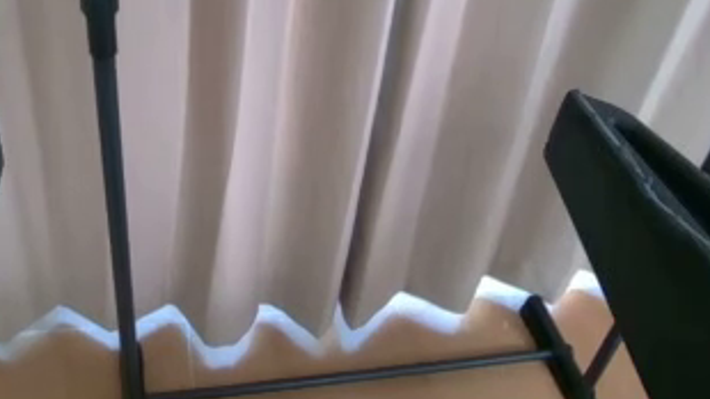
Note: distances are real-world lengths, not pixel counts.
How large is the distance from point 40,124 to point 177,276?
39.0cm

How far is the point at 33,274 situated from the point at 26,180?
8.81 inches

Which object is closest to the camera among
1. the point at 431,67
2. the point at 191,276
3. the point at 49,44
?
the point at 49,44

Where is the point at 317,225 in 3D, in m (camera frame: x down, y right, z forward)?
(0.041, -0.067, 1.225)

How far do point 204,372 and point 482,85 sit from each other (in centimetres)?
68.4

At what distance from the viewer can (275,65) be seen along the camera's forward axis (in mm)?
1035

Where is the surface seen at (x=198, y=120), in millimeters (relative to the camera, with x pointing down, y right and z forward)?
(-113, -225, 1045)

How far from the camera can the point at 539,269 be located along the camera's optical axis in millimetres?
1481

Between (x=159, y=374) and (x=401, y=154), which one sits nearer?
(x=401, y=154)

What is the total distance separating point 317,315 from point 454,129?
41.9 cm

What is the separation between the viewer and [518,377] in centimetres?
142.5

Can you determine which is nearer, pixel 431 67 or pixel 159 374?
pixel 431 67

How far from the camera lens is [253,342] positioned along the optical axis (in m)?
1.395

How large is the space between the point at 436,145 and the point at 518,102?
15.7cm

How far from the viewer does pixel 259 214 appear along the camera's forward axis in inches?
48.06

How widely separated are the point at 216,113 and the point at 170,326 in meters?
0.535

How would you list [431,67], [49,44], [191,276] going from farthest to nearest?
[191,276] → [431,67] → [49,44]

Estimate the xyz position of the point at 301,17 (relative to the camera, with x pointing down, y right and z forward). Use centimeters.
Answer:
(-24.5, -7.5, 100.0)

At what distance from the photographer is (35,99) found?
984mm

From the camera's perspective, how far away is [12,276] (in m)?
1.208

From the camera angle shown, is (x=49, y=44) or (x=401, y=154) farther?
(x=401, y=154)

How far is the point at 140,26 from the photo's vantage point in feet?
3.026

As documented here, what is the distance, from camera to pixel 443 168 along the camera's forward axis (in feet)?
4.110
